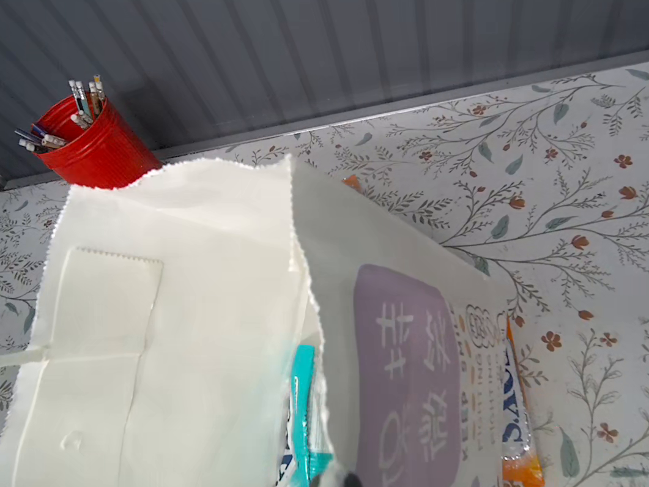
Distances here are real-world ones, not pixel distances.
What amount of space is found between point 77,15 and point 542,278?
63.3 cm

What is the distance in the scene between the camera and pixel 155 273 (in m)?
0.192

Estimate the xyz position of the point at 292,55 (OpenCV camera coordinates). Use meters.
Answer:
(-0.043, -0.239, 0.575)

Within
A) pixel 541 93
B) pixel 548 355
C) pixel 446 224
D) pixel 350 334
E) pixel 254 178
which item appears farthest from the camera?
pixel 541 93

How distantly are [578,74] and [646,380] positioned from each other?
0.369 metres

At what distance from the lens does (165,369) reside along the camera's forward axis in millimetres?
206

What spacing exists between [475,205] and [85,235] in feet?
1.312

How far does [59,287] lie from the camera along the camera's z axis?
17.3cm

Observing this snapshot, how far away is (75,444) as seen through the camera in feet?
0.584

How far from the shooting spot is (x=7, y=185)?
829mm

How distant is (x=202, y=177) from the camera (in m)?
0.149

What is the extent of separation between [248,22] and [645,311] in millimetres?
534

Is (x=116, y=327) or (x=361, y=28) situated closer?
(x=116, y=327)

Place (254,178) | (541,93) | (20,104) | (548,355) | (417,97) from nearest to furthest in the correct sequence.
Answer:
(254,178) < (548,355) < (541,93) < (417,97) < (20,104)

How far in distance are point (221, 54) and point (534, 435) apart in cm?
56.3

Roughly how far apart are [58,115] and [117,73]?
0.363 ft

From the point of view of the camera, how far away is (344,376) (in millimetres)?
93

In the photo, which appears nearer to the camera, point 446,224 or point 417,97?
point 446,224

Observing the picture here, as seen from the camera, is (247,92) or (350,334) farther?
(247,92)

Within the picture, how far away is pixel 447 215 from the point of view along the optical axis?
0.472 meters

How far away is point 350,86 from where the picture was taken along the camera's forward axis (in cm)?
60.6

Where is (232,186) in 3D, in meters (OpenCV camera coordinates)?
(-0.033, -0.019, 0.151)

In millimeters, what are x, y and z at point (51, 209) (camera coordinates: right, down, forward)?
(-454, -51, 706)
